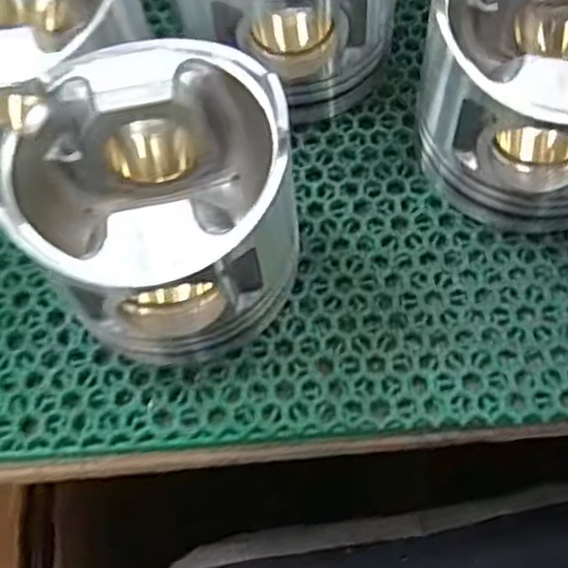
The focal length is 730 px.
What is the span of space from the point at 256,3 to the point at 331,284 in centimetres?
13.3

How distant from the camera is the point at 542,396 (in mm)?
316

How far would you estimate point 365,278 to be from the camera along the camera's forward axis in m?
0.348

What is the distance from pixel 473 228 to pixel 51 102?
0.659ft

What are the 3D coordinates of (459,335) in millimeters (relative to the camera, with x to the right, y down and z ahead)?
(81, 24, 331)

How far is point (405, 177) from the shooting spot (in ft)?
1.216

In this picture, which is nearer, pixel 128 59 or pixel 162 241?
pixel 162 241

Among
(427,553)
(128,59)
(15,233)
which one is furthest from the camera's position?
(427,553)

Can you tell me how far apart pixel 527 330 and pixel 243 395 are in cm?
13.3

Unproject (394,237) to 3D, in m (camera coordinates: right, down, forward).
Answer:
(0.055, -0.023, 0.357)

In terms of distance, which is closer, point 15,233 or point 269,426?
point 15,233

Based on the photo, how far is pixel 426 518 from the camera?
47.2 cm

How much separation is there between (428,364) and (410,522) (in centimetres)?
18.6

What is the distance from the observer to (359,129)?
38.5 centimetres

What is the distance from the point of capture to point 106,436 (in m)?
0.320

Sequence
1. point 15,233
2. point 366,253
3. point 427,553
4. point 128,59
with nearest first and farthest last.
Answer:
point 15,233 → point 128,59 → point 366,253 → point 427,553

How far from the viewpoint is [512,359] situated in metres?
0.324

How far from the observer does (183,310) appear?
29.2 centimetres

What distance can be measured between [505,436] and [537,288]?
7.3cm

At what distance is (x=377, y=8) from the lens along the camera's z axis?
1.254 feet

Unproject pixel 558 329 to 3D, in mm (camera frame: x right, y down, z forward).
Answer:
(126, 21, 330)

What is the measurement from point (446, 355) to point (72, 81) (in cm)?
19.9

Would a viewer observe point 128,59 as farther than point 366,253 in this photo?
No
